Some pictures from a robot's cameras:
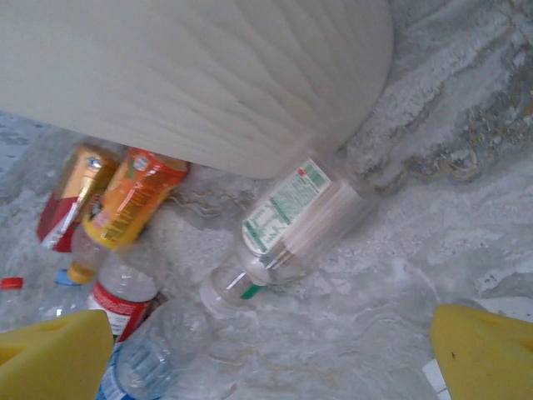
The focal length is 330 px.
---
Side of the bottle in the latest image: left.
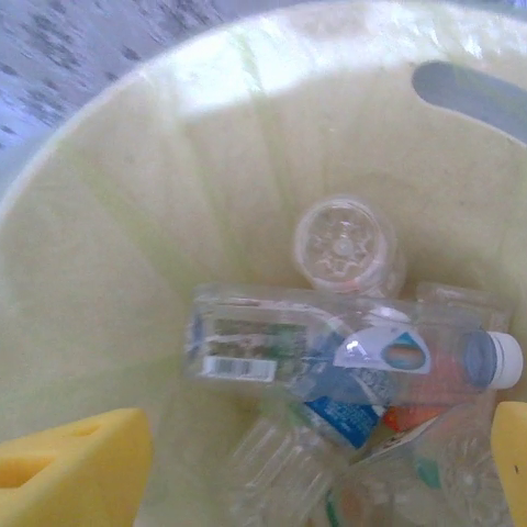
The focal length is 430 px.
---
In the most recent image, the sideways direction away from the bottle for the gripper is left.
